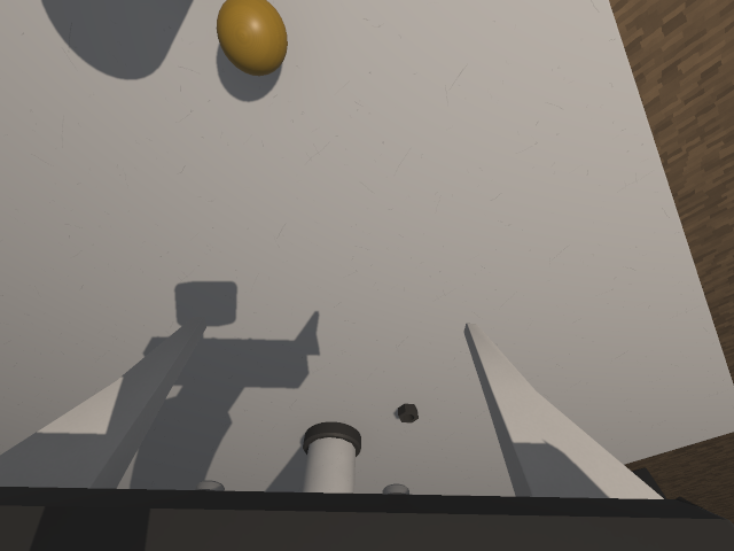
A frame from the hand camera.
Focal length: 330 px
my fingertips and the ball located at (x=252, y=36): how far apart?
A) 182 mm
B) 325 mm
A) 182 mm
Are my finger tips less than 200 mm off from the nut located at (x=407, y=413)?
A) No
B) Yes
A) No
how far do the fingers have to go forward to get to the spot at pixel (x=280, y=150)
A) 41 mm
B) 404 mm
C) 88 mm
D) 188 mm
D) 188 mm
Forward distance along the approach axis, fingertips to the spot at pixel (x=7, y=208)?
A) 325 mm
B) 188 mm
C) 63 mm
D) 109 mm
B) 188 mm
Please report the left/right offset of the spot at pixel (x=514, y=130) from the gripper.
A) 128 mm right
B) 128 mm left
A) 128 mm right
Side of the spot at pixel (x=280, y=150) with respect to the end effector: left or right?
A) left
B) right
A) left
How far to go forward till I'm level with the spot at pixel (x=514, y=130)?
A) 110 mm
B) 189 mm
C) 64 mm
B) 189 mm
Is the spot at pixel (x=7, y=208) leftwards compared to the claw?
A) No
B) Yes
B) Yes
